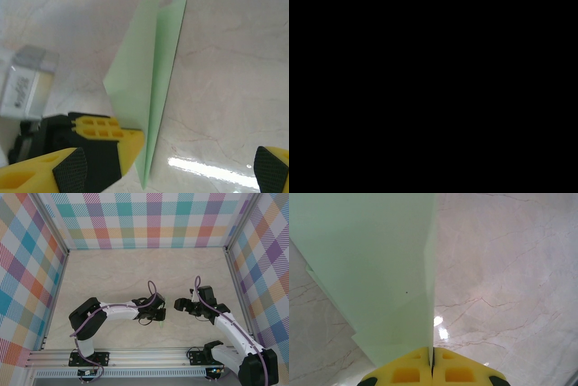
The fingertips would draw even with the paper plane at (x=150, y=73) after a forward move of 11.7 centimetres.
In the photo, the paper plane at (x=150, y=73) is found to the left of the gripper.
